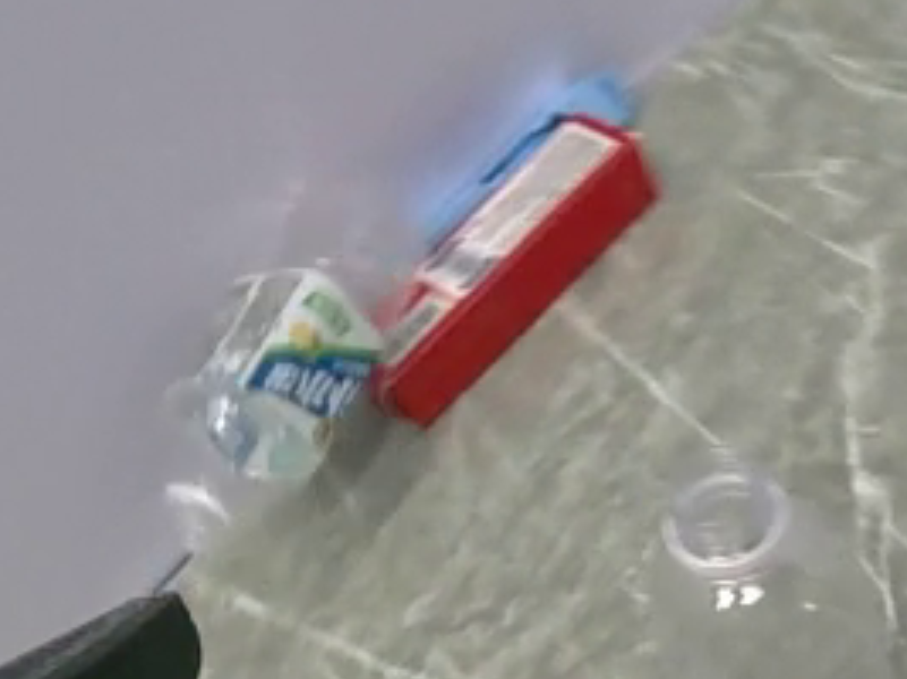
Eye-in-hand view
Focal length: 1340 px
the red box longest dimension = 18.8 cm
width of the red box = 6.2 cm
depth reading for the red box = 67.8 cm
